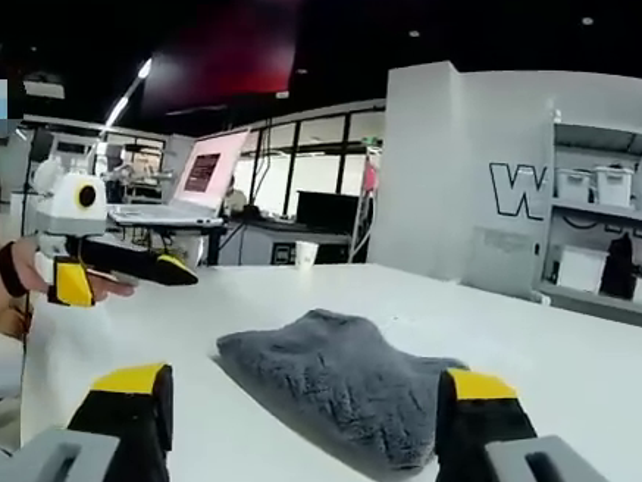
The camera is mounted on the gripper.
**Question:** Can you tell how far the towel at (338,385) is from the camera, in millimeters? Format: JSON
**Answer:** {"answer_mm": 236}

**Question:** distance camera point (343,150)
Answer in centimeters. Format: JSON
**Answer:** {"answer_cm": 409.6}

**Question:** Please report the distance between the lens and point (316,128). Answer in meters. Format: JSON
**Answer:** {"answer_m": 4.509}

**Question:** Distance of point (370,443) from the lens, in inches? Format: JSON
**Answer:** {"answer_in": 7.6}

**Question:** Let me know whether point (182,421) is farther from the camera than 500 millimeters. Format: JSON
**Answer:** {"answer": false}

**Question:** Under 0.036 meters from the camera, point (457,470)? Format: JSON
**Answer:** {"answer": false}

